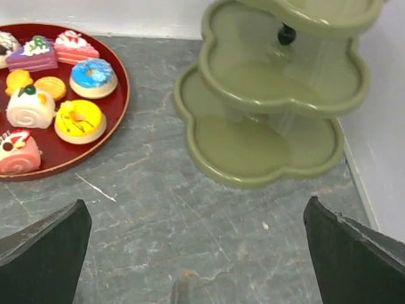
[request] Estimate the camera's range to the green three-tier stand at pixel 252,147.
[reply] The depth is 57.5 centimeters.
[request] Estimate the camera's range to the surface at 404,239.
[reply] The depth is 51.9 centimeters.
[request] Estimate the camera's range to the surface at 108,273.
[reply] The depth is 44.5 centimeters.
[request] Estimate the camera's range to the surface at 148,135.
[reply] The depth is 57.1 centimeters.
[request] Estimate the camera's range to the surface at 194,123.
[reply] The depth is 58.0 centimeters.
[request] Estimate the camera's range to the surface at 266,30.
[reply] The depth is 52.2 centimeters.
